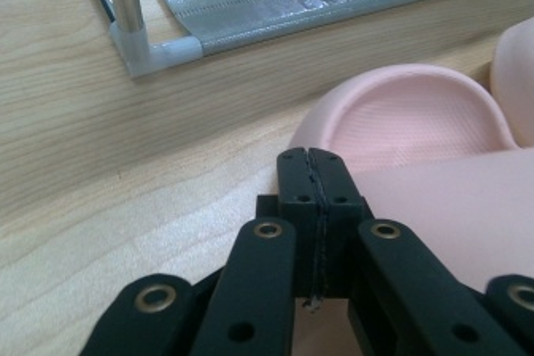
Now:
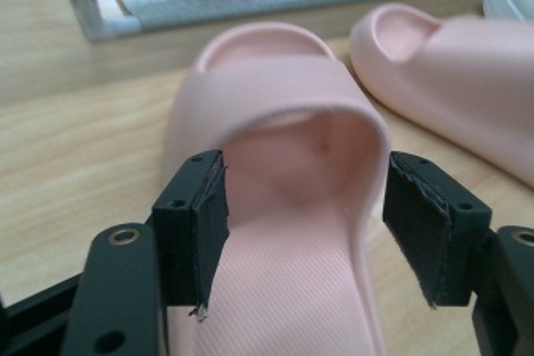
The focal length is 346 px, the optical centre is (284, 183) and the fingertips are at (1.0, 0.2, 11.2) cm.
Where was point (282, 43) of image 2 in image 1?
[427, 94]
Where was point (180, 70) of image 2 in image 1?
[263, 121]
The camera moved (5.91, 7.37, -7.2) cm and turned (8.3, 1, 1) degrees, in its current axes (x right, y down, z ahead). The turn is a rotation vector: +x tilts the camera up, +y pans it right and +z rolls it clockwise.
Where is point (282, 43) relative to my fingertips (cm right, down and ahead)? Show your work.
In image 1: (427, 94)
Lens distortion: small
With the camera's turn undone = (427, 94) rotated by (-8.3, -1, -1) degrees = (415, 144)
Shift in x = 415 - 282 = 133 px
Pixels from centre = 415 - 284 = 131 px
Depth = (focal length * move right - pixels from centre * move ahead) / shift = (346 * 5.91 - 131 * (-7.2)) / 133 = (2044.86 - (-943.2)) / 133 = 2988.06 / 133 = 22.5 cm
Right of the camera = (x - centre x) * depth / focal length = (282 - 284) * 22.5 / 346 = -0.1 cm
Down from the camera = (y - centre y) * depth / focal length = (43 - 183) * 22.5 / 346 = -9.1 cm
Offset = (right, down, depth) - fingertips = (-0.1, -9.1, 22.5) - (1.0, 0.2, 11.2) = (-1.1, -9.3, 11.3) cm
Would closing now pinch that exact spot? no
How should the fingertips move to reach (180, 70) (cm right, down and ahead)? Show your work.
In image 1: (263, 121)
Lens distortion: small
With the camera's turn undone = (263, 121) rotated by (-8.3, -1, -1) degrees = (257, 172)
Shift in y = 172 - 70 = 102 px
Pixels from centre = 172 - 183 = -11 px
Depth = (focal length * move down - pixels from centre * move ahead) / shift = (346 * 7.37 - (-11) * (-7.2)) / 102 = (2550.02 - 79.2) / 102 = 2470.82 / 102 = 24.2 cm
Right of the camera = (x - centre x) * depth / focal length = (180 - 284) * 24.2 / 346 = -7.3 cm
Down from the camera = (y - centre y) * depth / focal length = (70 - 183) * 24.2 / 346 = -7.9 cm
Offset = (right, down, depth) - fingertips = (-7.3, -7.9, 24.2) - (1.0, 0.2, 11.2) = (-8.3, -8.1, 13.0) cm
Would closing now pinch that exact spot? no
